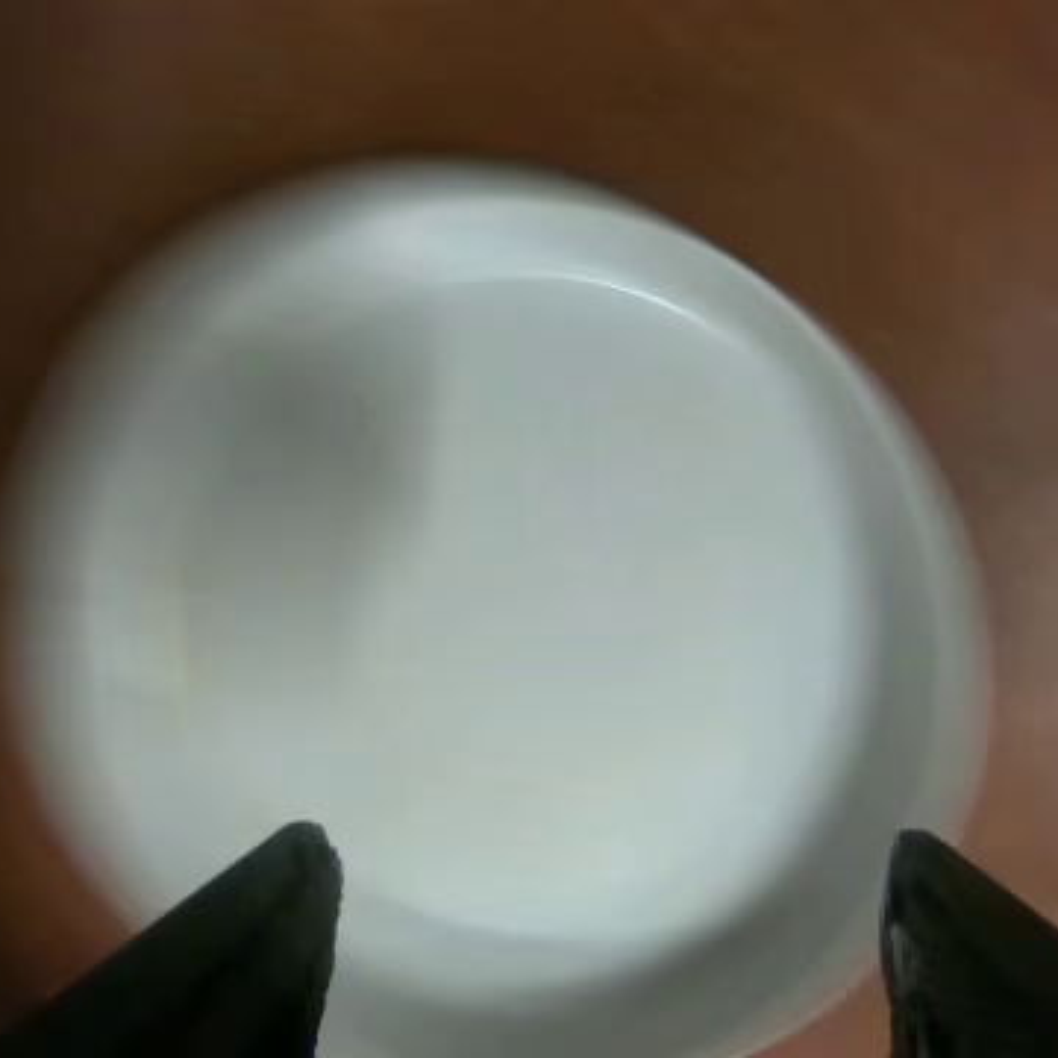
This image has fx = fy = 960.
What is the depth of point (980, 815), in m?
0.199
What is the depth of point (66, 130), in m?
0.202
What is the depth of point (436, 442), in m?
0.200
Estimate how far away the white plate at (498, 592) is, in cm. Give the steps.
Real span ~ 21.9 cm
Edge pixels: (10, 611), (977, 611)
Span in pixels = 977 - 10 = 967 px
Distance from the camera = focal length * real span / span in pixels = 960 * 21.9 / 967 = 21.7 cm
